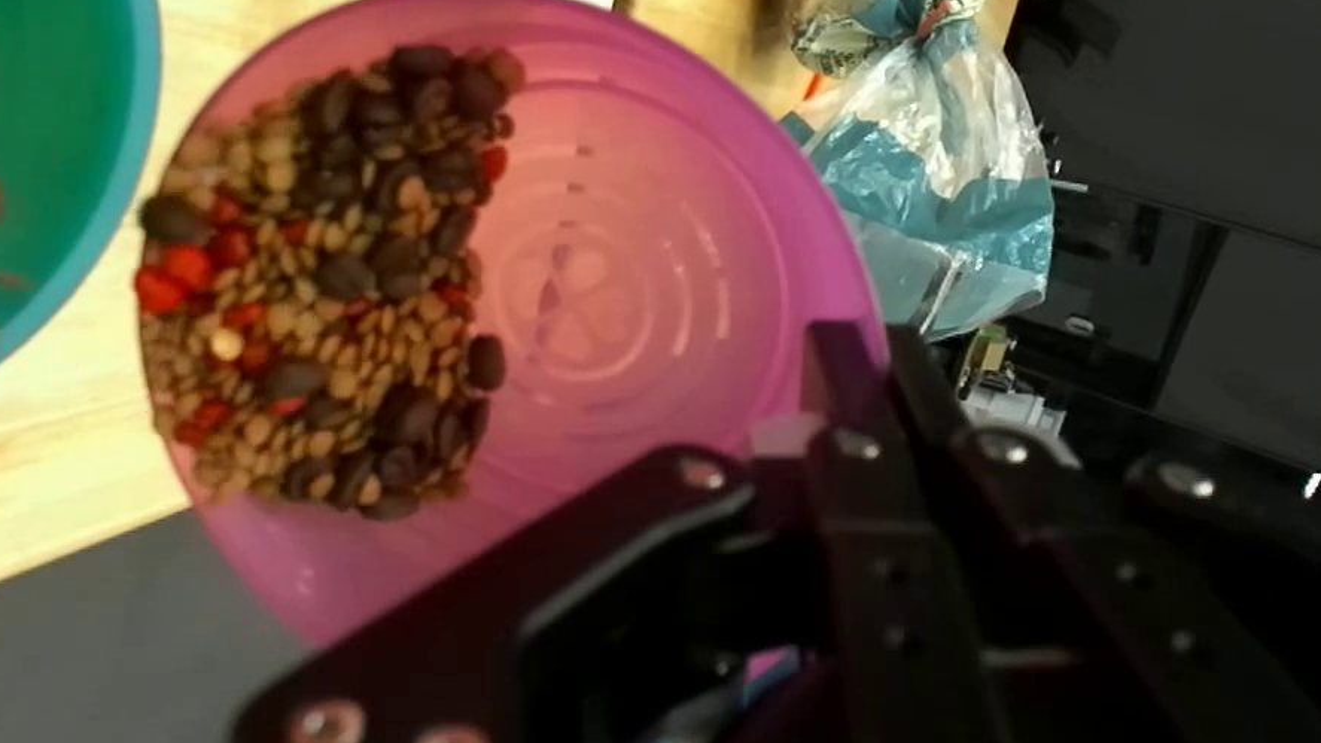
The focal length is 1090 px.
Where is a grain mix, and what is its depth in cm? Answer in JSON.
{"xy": [323, 371], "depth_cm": 17.6}
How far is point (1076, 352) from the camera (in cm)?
533.1
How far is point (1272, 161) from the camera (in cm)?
483.4
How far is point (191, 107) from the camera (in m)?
0.296
